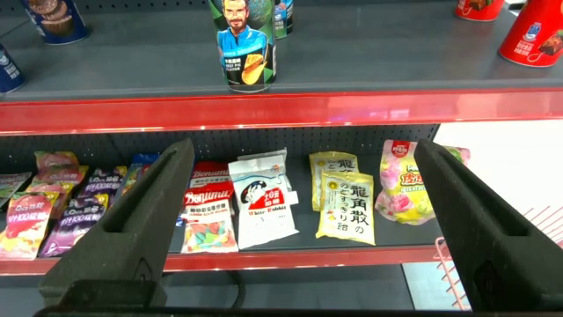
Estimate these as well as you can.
(1) what depth is the surface at (148, 42) at
Solution: 463 millimetres
(2) What's the depth of the surface at (169, 127) in this frame?
Solution: 358 millimetres
(3) Along the viewing direction, how far away is the surface at (223, 37)?
Solution: 299 millimetres
